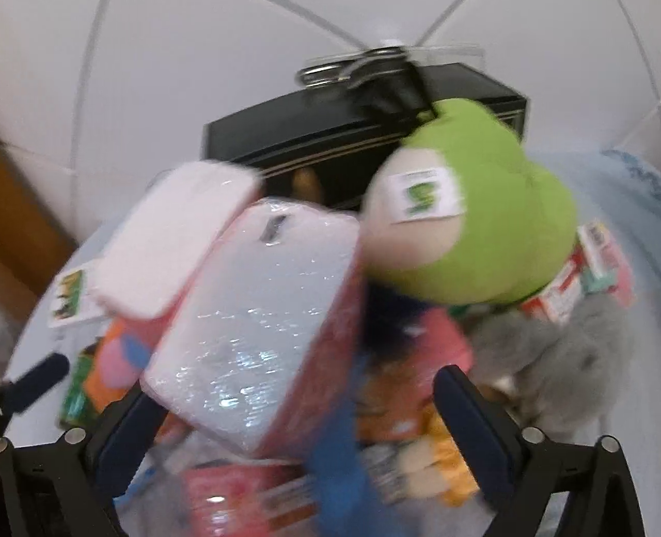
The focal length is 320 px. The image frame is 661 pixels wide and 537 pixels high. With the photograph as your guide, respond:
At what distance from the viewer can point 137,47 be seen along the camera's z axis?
30.7 cm

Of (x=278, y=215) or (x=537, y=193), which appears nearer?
(x=278, y=215)

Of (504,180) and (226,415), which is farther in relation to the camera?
(504,180)

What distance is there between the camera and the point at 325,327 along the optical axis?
0.299 feet

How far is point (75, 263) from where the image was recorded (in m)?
0.471

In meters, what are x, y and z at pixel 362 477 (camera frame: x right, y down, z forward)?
(0.020, 0.117, 0.152)

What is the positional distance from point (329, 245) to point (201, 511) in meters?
0.215

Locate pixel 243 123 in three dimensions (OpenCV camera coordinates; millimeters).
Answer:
(-68, -118, 231)

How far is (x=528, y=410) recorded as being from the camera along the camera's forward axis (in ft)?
0.581

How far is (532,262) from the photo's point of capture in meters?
0.195

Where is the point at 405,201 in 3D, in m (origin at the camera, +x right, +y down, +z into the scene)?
(0.036, -0.032, 0.146)

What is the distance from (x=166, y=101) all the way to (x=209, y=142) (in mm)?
267

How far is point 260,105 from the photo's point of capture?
25.0 cm

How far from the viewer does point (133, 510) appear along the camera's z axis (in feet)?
0.662

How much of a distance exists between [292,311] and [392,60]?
0.873 ft

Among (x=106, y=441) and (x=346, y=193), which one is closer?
(x=106, y=441)

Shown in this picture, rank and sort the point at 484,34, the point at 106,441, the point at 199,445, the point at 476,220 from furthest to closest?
the point at 484,34 → the point at 199,445 → the point at 476,220 → the point at 106,441

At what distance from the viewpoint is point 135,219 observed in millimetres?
116

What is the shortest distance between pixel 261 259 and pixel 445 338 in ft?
0.583

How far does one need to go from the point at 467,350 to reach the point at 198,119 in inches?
18.07

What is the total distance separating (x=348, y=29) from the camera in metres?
0.324

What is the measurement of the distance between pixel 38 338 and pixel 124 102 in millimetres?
428

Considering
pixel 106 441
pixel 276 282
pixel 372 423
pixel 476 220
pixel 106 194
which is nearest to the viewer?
pixel 106 441
